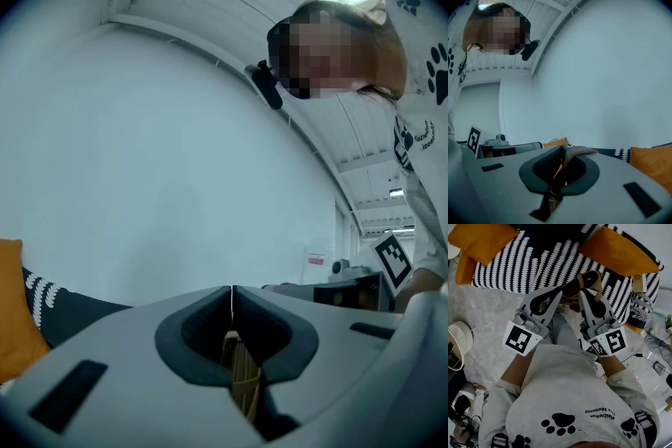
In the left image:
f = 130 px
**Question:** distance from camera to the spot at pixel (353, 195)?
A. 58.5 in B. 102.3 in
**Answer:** B

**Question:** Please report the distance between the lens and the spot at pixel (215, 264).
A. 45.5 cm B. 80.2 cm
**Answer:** B

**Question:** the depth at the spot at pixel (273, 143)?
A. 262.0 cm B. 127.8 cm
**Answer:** B

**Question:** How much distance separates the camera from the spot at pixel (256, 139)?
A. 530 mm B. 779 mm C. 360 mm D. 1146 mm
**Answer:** D

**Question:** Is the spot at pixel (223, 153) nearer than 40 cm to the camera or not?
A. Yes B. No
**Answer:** B

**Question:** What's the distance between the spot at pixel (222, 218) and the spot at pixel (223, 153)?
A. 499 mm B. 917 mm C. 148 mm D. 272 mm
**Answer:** A

